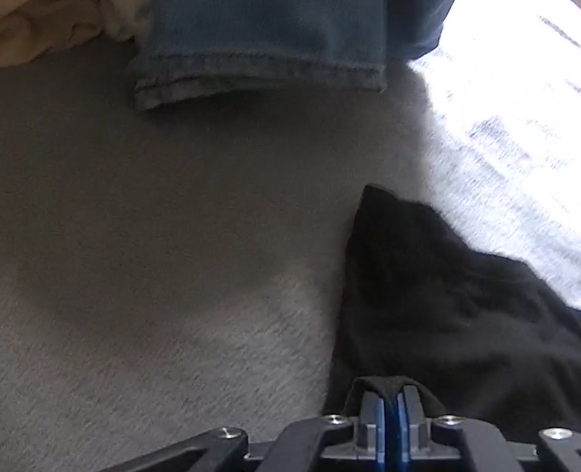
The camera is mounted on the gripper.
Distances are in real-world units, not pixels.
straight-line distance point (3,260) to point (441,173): 26.7 centimetres
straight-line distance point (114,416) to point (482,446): 13.7 centimetres
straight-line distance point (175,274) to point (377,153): 15.6 centimetres
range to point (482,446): 8.1 centimetres
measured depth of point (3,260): 18.1 centimetres
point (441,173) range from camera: 32.3 centimetres
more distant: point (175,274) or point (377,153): point (377,153)
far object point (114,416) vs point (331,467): point (114,416)
